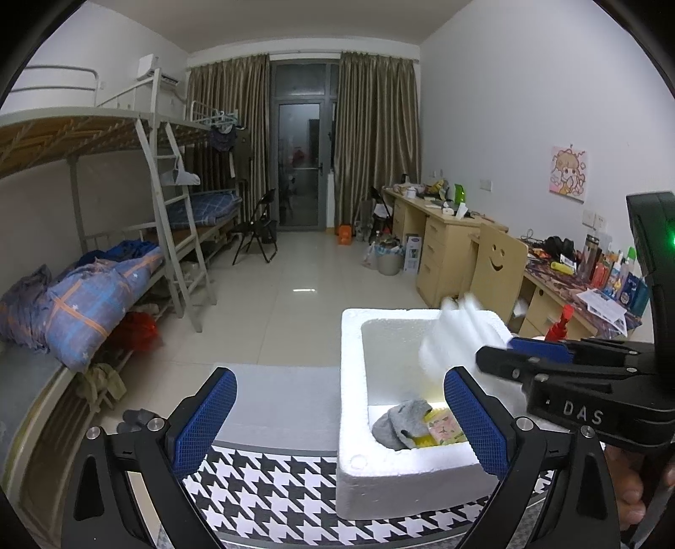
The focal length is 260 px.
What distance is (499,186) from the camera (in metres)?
1.635

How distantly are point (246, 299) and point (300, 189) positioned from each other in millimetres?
2122

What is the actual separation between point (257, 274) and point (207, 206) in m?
1.155

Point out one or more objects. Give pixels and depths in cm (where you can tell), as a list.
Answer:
- crumpled grey sock [401, 422]: 27.0 cm
- white rectangular styrofoam box [352, 380]: 17.9 cm
- blurred white folded cloth [456, 338]
- black-and-white houndstooth cloth [270, 486]: 22.5 cm

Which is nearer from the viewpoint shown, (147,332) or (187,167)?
(147,332)

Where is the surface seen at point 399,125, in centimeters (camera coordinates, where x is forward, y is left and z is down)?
(292.9, -81.0, -228.3)

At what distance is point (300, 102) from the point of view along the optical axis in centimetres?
284.0

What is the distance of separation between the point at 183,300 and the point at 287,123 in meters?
2.714

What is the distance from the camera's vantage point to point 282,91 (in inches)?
107.30

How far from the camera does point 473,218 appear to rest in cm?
174.8

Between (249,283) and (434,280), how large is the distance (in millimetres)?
1564

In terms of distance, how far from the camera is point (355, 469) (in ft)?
0.388

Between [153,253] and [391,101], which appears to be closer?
[153,253]

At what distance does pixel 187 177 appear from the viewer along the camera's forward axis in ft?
4.531

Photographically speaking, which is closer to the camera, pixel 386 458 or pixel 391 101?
pixel 386 458

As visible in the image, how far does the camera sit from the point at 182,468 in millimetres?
58

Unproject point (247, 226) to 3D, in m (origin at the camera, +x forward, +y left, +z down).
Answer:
(2.670, 1.018, -0.737)

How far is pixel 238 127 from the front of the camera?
262.0 centimetres
